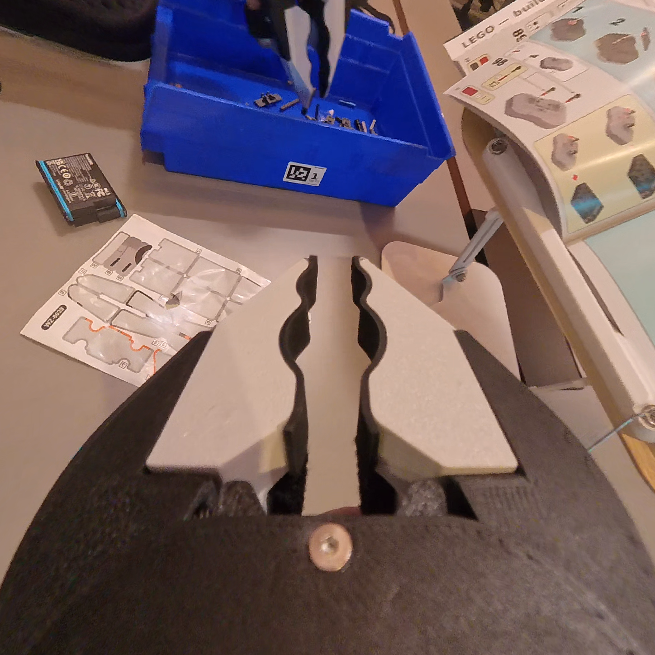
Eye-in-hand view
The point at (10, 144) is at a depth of thirty-one centimetres.
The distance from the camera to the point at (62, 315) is twenty-eight centimetres.
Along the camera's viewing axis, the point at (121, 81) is thirty-seven centimetres out.
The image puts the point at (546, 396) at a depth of forty-one centimetres.
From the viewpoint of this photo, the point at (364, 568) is five centimetres away.
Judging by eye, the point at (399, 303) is ten centimetres from the camera.
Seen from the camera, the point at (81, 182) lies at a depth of twenty-nine centimetres.
